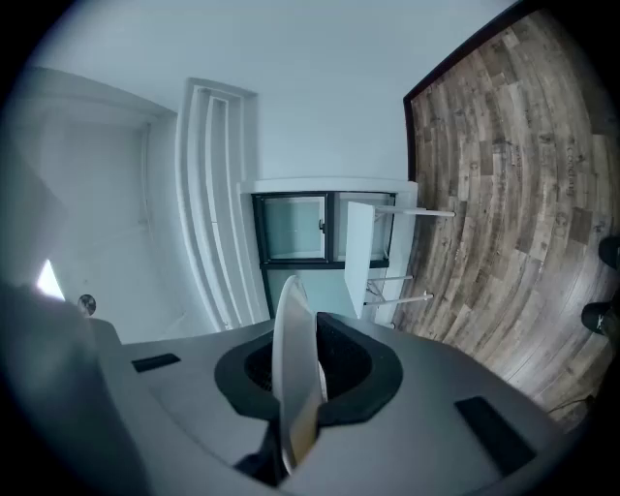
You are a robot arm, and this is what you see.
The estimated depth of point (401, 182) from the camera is 121.4 cm.
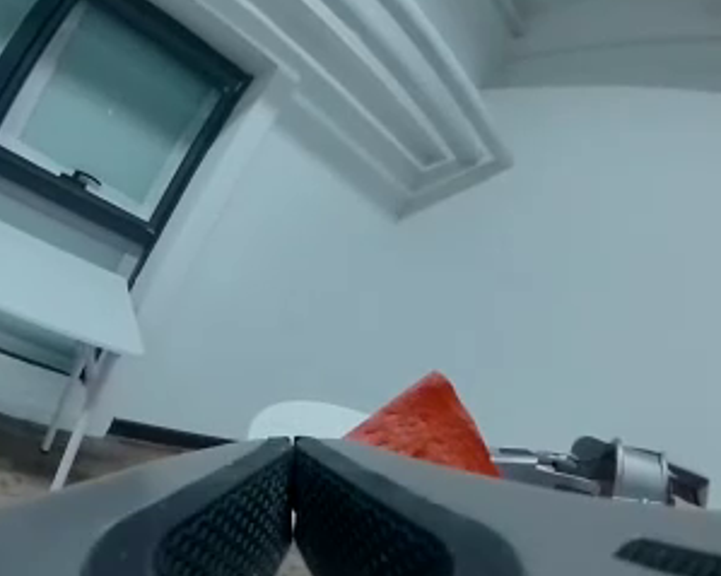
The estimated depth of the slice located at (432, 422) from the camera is 17.3 cm.
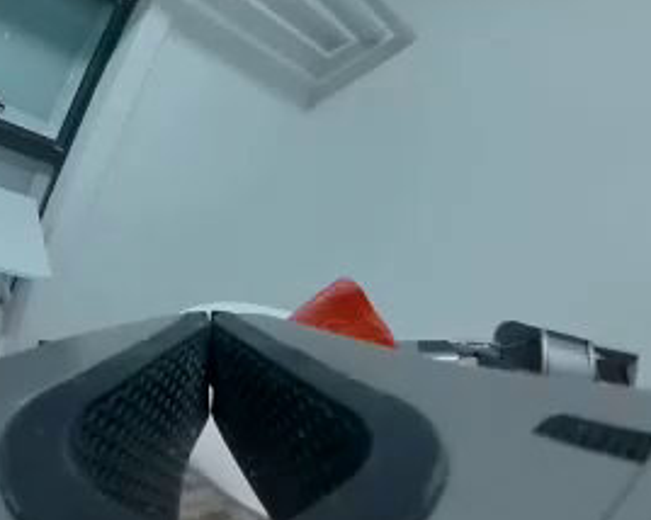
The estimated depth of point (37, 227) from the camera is 86.5 cm.
